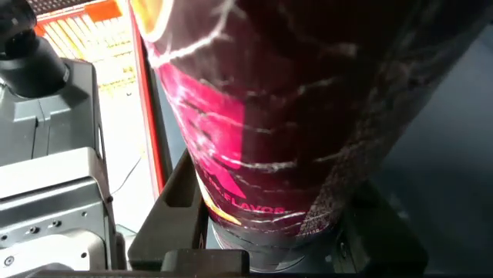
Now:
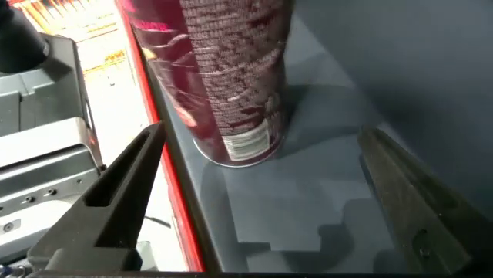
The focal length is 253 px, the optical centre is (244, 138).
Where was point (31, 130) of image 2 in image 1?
[43, 158]
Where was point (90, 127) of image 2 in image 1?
[100, 157]
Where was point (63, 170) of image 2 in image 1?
[70, 201]
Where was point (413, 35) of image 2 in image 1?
[439, 107]
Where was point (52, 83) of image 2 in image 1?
[68, 109]
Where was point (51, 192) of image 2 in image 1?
[55, 224]
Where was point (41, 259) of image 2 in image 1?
on the gripper
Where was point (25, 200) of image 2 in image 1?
[29, 231]
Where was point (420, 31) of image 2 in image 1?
[448, 102]
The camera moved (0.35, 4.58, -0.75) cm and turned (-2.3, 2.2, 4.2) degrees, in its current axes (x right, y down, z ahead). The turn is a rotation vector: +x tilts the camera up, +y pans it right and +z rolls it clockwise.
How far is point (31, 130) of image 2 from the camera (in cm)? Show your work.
In image 1: (43, 158)
Lens distortion: small
Corrected for the turn = (43, 158) rotated by (2.3, -2.2, -4.2) degrees = (29, 164)
Parallax in y = 164 - 130 = 34 px
Pixels from centre = 164 - 138 = 26 px
Depth = (focal length × move down - pixels from centre × move ahead) / parallax = (253 × 4.58 - 26 × (-0.75)) / 34 = (1158.74 - (-19.5)) / 34 = 1178.24 / 34 = 34.7 cm
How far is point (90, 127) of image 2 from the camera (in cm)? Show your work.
In image 1: (100, 157)
Lens distortion: small
Corrected for the turn = (100, 157) rotated by (2.3, -2.2, -4.2) degrees = (89, 158)
Parallax in y = 158 - 127 = 31 px
Pixels from centre = 158 - 138 = 20 px
Depth = (focal length × move down - pixels from centre × move ahead) / parallax = (253 × 4.58 - 20 × (-0.75)) / 31 = (1158.74 - (-15)) / 31 = 1173.74 / 31 = 37.9 cm
